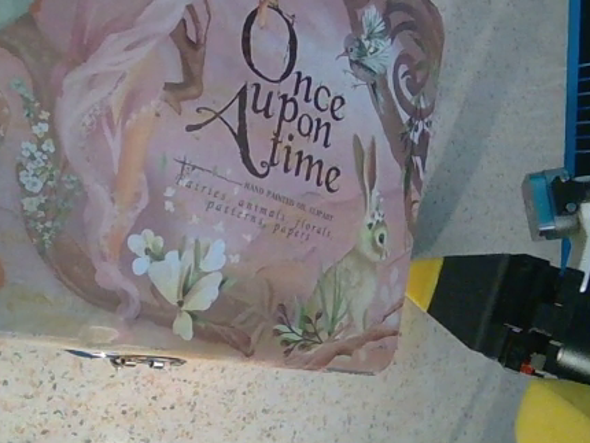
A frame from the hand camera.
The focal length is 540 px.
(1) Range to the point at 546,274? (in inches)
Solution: Seen from the camera, the point at 546,274 lies at a depth of 12.5 in.
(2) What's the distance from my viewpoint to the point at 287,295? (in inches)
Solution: The depth of the point at 287,295 is 7.6 in.
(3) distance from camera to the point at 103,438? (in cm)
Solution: Along the camera's viewing axis, the point at 103,438 is 23.3 cm out.
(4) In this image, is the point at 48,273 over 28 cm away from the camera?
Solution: No.
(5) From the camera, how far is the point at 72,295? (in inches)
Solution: Seen from the camera, the point at 72,295 lies at a depth of 5.3 in.
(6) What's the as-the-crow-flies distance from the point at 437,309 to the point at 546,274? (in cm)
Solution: The real-world distance between the point at 437,309 and the point at 546,274 is approximately 6.4 cm.
